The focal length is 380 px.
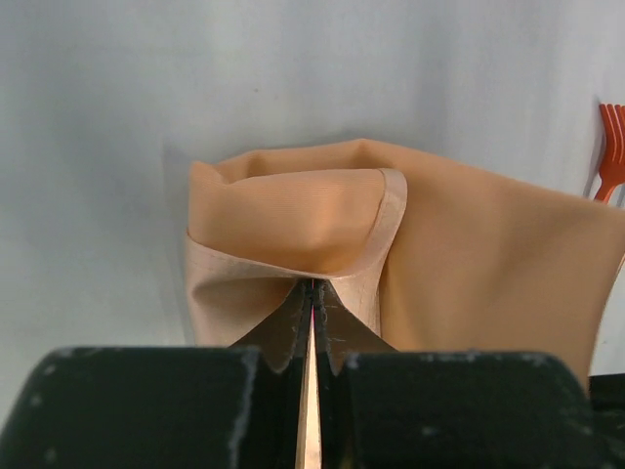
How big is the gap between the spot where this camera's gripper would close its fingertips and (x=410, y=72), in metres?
0.095

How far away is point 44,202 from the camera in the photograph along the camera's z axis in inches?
4.46

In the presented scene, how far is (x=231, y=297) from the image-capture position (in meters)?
0.136

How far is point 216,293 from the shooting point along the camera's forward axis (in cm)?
13.5

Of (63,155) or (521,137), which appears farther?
(521,137)

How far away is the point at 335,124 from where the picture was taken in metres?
0.148

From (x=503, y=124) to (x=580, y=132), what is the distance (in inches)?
2.62

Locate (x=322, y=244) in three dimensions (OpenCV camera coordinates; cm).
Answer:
(0.2, 0.3, 13.5)

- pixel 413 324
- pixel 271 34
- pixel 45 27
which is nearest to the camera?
pixel 45 27

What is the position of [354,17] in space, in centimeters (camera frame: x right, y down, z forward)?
(1.4, -8.1, 13.9)

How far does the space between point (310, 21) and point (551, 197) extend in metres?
0.105

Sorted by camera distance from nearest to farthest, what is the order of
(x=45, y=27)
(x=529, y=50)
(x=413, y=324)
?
(x=45, y=27) → (x=413, y=324) → (x=529, y=50)

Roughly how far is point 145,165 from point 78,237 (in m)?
0.031

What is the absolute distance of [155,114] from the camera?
4.71 inches

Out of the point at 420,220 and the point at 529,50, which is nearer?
the point at 420,220

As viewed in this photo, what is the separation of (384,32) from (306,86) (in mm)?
39

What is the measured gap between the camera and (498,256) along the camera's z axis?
0.138 meters

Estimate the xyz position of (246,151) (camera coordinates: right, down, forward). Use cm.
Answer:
(-2.5, -3.1, 13.6)

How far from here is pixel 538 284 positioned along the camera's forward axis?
132 millimetres

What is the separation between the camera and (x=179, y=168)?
12.8 centimetres

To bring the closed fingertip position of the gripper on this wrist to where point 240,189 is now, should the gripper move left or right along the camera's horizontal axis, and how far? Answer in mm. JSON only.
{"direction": "left", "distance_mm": 22}

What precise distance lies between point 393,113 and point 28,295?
0.147 metres

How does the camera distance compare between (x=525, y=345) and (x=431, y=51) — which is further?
(x=431, y=51)

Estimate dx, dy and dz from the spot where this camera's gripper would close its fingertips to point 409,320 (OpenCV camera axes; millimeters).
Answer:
(40, 16, 5)

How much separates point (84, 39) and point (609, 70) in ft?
0.846

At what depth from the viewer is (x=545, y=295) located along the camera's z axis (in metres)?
0.131

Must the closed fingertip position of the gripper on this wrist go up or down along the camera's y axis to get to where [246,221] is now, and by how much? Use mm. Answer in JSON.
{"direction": "up", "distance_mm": 23}
